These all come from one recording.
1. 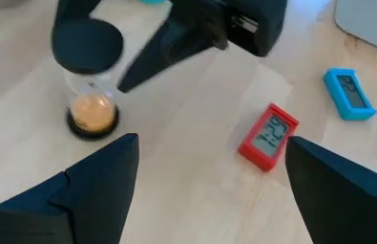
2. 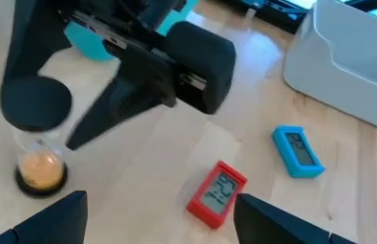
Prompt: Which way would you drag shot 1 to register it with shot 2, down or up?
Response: down

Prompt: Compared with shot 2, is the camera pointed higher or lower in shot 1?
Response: lower

